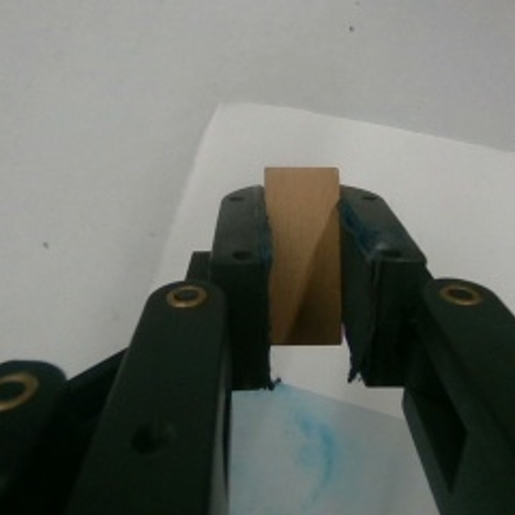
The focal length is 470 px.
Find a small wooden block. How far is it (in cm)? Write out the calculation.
Location: (301, 187)
Endpoints: (301, 167), (305, 343)
Span in pixels = sqrt((305 - 301)^2 + (343 - 167)^2) = 176 px
True span: about 3.8 cm
Depth = focal length * true span / span in pixels = 470 * 3.8 / 176 = 10.1 cm
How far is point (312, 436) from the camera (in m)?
0.153
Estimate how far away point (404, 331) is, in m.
0.085
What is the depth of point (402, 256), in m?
0.081
